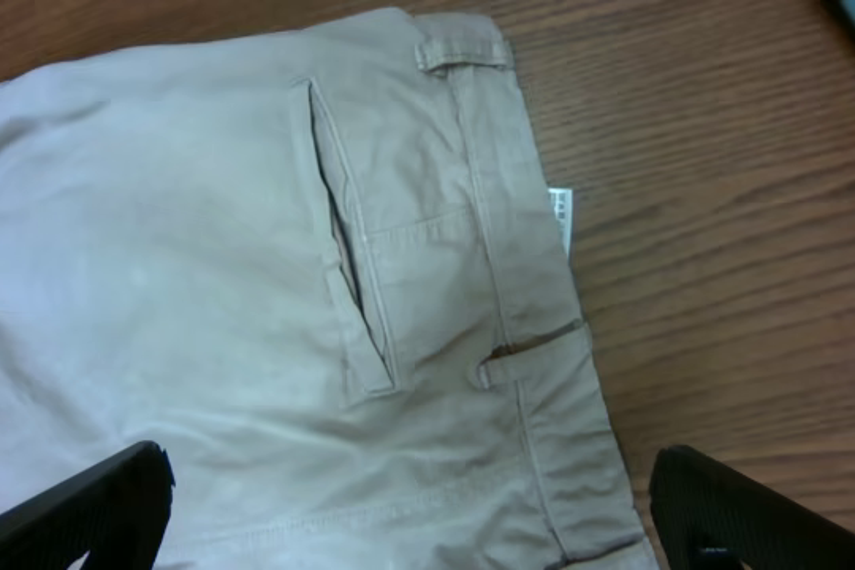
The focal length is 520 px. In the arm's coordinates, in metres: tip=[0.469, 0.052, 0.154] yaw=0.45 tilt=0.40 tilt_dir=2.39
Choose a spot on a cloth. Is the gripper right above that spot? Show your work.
Cloth: at (241, 271)
Spot straight below the gripper: (459, 338)
Gap right in the picture: about -0.114 m
Gap up in the picture: about 0.031 m
Picture right, in the arm's axes = (cos(yaw), sin(yaw)) = (cos(0.45), sin(0.45)) = (0.900, 0.435)
Picture up, in the arm's axes = (-sin(yaw), cos(yaw)) = (-0.435, 0.900)
Move = gap right * picture right + gap up * picture up = -0.114 * (0.900, 0.435) + 0.031 * (-0.435, 0.900) = (-0.116, -0.022) m
New position = tip + move = (0.469, 0.052) + (-0.116, -0.022) = (0.353, 0.030) m
Length of the move = sqrt((-0.116)^2 + (-0.022)^2) = 0.118 m
Lined up (within 0.02 m)? 0.118 >= 0.02, so no
